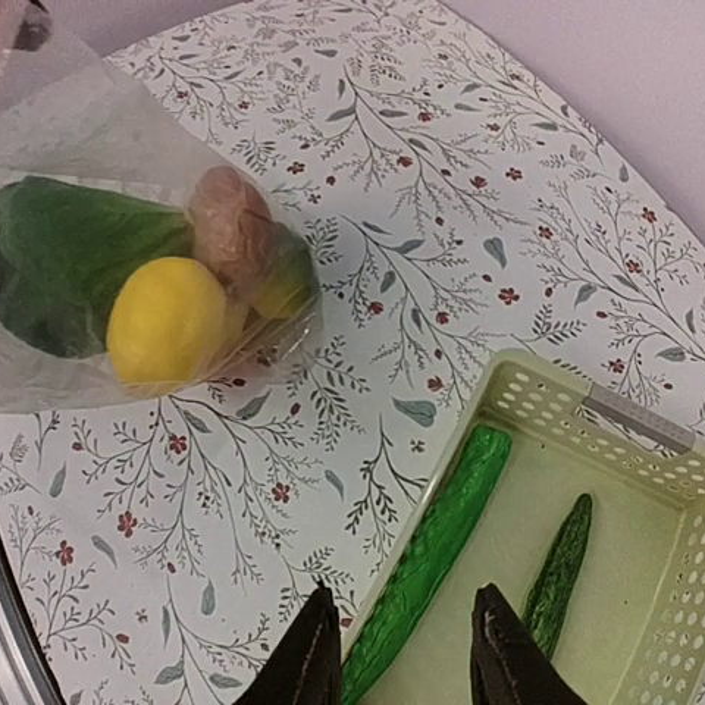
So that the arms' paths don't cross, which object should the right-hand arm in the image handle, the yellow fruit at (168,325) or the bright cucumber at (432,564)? the bright cucumber
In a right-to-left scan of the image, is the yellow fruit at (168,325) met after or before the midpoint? after
